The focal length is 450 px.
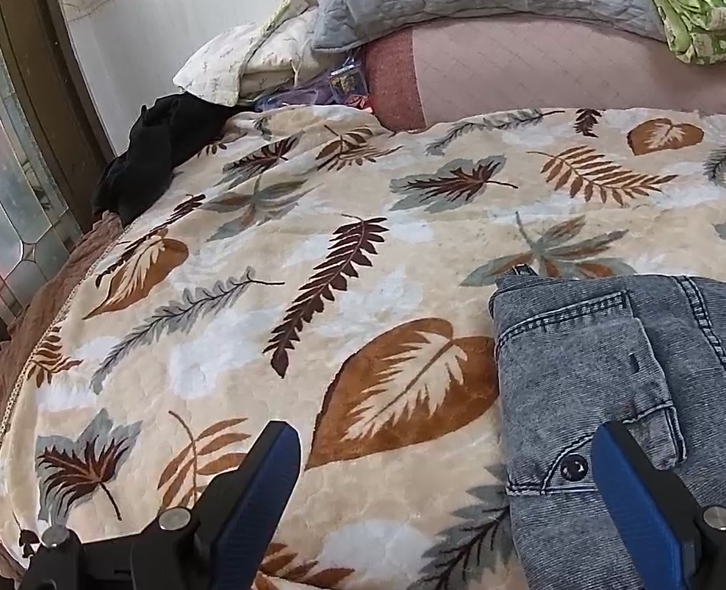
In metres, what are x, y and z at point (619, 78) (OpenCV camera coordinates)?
(0.408, -0.369, 0.597)

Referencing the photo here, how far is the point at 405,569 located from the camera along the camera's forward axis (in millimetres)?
223

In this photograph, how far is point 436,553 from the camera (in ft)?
0.733

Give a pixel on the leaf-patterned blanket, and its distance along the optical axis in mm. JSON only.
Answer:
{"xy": [313, 317], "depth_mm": 403}

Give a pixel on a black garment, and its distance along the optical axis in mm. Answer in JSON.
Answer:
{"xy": [165, 147], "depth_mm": 762}

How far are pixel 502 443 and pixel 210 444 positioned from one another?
211 millimetres

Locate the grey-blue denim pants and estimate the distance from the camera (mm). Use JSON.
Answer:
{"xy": [657, 413], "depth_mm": 187}

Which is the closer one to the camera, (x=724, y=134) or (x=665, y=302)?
(x=665, y=302)

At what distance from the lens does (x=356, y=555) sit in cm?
23.5

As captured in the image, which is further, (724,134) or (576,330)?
(724,134)

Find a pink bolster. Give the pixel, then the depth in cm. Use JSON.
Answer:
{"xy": [561, 59], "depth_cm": 61.9}

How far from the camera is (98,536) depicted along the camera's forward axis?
0.862ft

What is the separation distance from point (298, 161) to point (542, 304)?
1.543 ft

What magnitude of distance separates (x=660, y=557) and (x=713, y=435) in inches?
6.43

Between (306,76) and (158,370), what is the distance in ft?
1.932

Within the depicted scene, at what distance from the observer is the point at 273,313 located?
1.373 feet

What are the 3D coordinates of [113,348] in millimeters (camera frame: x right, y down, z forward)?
(-281, 55, 446)

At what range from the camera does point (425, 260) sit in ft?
1.402

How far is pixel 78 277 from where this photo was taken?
0.608 m

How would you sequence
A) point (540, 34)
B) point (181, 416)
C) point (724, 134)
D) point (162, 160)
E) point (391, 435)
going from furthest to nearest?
point (162, 160), point (540, 34), point (724, 134), point (181, 416), point (391, 435)

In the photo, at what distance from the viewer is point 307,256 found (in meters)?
0.480
